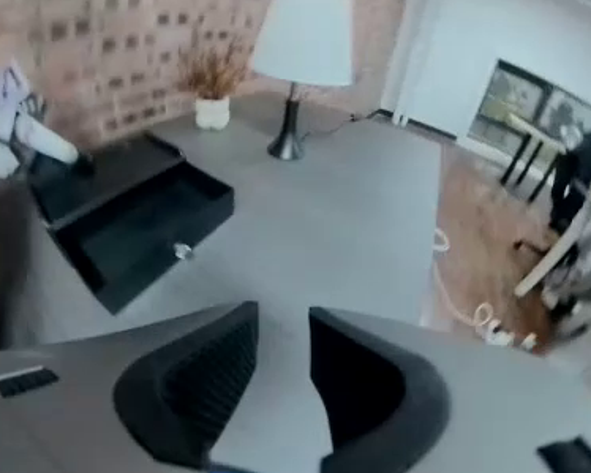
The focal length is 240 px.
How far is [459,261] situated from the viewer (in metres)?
1.427

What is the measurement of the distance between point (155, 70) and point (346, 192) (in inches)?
28.94

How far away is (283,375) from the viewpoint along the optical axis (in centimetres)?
24.7

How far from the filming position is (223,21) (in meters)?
0.658

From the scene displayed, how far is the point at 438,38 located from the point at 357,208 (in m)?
3.363

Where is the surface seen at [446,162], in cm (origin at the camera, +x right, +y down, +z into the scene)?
(177.4, -79.8, 243.8)

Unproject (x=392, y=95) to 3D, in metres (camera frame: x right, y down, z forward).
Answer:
(1.446, -1.970, 2.924)

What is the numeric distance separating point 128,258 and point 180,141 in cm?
37.8

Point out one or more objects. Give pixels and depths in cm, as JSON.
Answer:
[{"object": "tray", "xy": [130, 208], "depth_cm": 36.6}]

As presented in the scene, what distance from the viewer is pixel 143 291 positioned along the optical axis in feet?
0.926

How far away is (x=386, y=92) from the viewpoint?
2.945 meters

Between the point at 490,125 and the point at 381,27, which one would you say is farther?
the point at 490,125

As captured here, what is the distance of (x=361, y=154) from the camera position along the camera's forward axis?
61.4 centimetres

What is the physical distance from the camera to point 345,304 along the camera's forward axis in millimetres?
315

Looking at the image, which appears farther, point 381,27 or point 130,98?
point 381,27

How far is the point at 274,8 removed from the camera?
307 millimetres

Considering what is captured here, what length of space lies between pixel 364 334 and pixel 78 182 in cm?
43.7

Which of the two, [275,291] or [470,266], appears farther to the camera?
[470,266]
